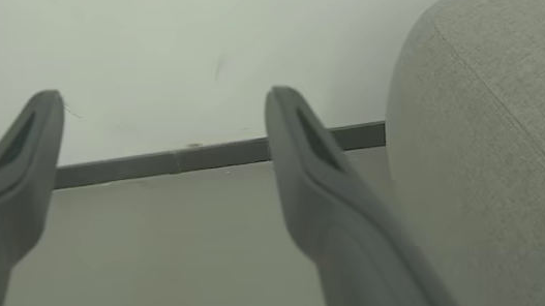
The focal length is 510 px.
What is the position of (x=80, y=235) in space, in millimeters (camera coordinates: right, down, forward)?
(-324, 144, 843)

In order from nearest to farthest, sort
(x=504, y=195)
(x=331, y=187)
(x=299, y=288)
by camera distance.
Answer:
(x=331, y=187) → (x=504, y=195) → (x=299, y=288)

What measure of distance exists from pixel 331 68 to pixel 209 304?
1.312 ft

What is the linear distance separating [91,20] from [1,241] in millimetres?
743

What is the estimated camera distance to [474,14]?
0.49 metres

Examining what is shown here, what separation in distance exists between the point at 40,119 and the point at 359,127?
0.84 metres

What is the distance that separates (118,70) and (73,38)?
0.09 metres

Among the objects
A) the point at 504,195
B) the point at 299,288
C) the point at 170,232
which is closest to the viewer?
the point at 504,195

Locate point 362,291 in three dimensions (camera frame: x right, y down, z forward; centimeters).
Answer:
(1.2, 1.9, 7.7)

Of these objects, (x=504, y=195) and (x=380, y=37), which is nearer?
(x=504, y=195)

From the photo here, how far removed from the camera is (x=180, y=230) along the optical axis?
2.750ft

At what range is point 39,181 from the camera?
0.09m

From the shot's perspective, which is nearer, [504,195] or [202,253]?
[504,195]

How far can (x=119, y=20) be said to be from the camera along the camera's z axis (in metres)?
0.75

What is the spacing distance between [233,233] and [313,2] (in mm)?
366

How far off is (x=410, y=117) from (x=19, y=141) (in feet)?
1.62

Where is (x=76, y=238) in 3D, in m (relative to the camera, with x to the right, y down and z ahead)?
(-0.331, 0.149, 0.840)

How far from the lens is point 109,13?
745mm

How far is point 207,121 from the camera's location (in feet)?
2.90

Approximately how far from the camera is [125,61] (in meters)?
0.80

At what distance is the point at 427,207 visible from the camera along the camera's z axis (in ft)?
1.70

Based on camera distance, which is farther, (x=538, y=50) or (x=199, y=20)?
(x=199, y=20)

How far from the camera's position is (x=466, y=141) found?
17.45 inches
